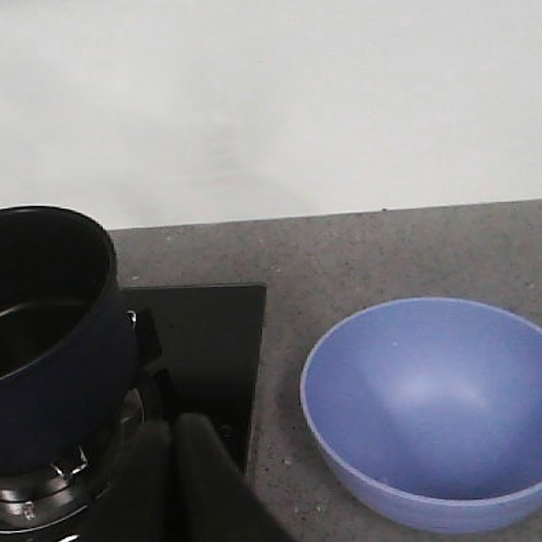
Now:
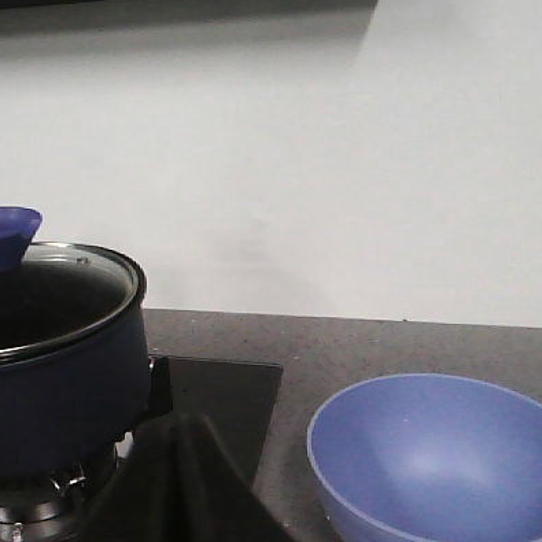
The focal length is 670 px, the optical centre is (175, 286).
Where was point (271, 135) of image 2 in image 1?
[224, 34]
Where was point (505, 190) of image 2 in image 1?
[482, 63]
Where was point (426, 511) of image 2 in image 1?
[421, 432]
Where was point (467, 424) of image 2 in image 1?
[456, 342]
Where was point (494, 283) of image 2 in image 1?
[474, 161]
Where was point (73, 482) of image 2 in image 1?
[75, 471]
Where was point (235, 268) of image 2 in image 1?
[204, 179]
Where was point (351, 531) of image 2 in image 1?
[353, 484]
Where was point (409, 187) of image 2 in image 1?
[380, 73]
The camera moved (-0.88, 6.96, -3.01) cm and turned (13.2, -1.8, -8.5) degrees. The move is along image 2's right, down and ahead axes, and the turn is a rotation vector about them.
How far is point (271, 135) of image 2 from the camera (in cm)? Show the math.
In image 1: (224, 34)
Lens distortion: small
Without the rotation = (224, 34) rotated by (-13.2, 1.8, 8.5) degrees = (266, 209)
Parallax in y = 209 − 135 = 74 px
Pixels from centre = 209 − 286 = -77 px
Depth = (focal length × move down − pixels from centre × move ahead) / parallax = (670 × 6.96 − (-77) × (-3.01)) / 74 = (4663.2 − 231.77) / 74 = 4431.43 / 74 = 59.9 cm
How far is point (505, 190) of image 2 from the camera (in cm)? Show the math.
In image 1: (482, 63)
Lens distortion: small
Without the rotation = (482, 63) rotated by (-13.2, 1.8, 8.5) degrees = (513, 270)
Parallax in y = 270 − 190 = 80 px
Pixels from centre = 270 − 286 = -16 px
Depth = (focal length × move down − pixels from centre × move ahead) / parallax = (670 × 6.96 − (-16) × (-3.01)) / 80 = (4663.2 − 48.16) / 80 = 4615.04 / 80 = 57.7 cm
